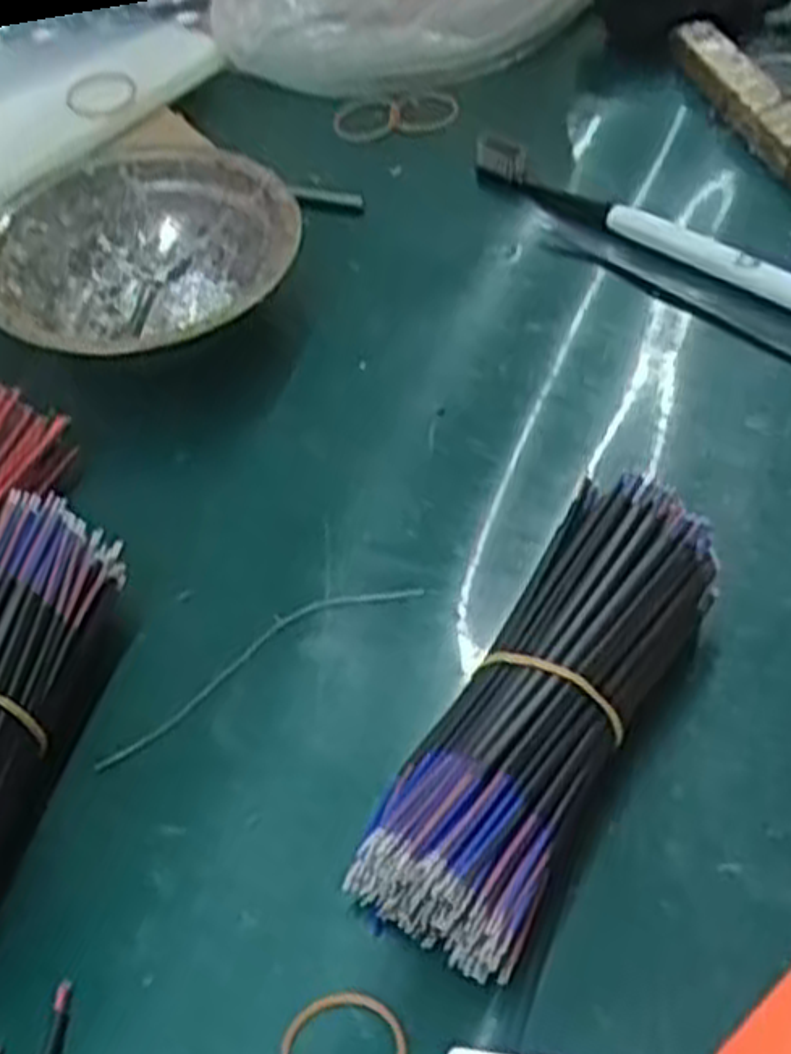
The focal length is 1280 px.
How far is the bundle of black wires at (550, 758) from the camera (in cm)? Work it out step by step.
Edge pixels: (656, 483), (412, 941)
Physical size ≈ 15.0 cm
Size in the image = √((656 - 412)² + (941 - 483)²) = 519 px
Depth = focal length · physical size / size in the image = 1280 · 15.0 / 519 = 37.0 cm
